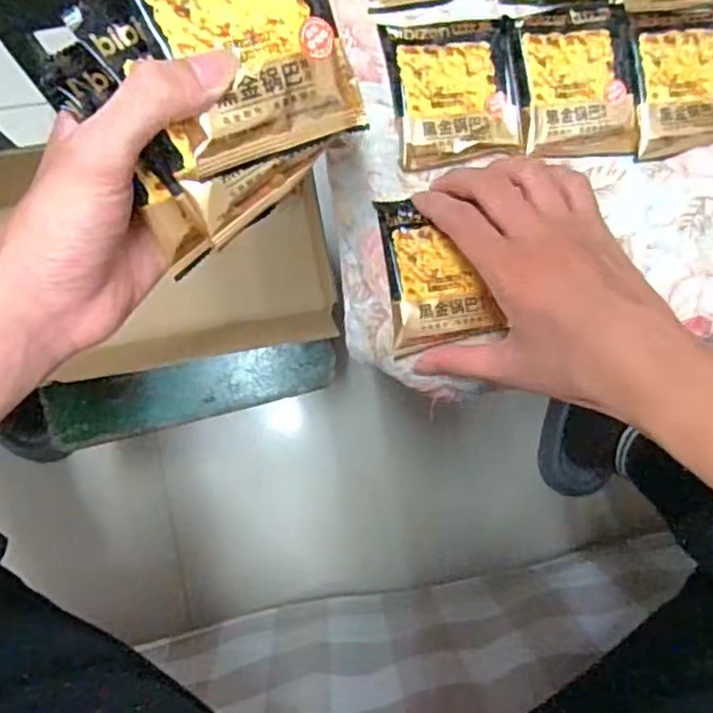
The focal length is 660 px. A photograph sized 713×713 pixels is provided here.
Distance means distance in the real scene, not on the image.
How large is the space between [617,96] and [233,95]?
0.26 meters

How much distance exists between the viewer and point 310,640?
688 millimetres

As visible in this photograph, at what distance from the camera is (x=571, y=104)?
0.40 meters

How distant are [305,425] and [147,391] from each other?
0.30 m

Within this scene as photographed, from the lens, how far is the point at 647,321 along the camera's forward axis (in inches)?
12.52

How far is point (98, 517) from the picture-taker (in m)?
0.84

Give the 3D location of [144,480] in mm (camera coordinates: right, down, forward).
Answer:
(-264, 155, 853)

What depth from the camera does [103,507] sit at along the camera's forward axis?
33.16 inches

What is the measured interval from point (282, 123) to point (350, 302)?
0.16 meters

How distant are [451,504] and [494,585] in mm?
146

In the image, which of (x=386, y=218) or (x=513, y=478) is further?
(x=513, y=478)

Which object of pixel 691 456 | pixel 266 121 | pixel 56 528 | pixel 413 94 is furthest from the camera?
pixel 56 528

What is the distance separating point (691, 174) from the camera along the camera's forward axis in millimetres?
421

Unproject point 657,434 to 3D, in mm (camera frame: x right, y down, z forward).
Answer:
(145, 38, 311)

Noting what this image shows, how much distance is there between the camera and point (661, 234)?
42.0 centimetres

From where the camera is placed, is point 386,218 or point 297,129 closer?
point 297,129

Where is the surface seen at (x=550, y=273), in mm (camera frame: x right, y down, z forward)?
(97, -41, 327)

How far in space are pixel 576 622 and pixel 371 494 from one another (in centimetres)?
32.8

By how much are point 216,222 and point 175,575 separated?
0.69m

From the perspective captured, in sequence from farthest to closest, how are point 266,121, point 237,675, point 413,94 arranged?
point 237,675 → point 413,94 → point 266,121

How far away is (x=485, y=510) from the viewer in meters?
0.89

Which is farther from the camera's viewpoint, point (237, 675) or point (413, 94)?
point (237, 675)

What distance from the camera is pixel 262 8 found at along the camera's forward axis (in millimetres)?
254
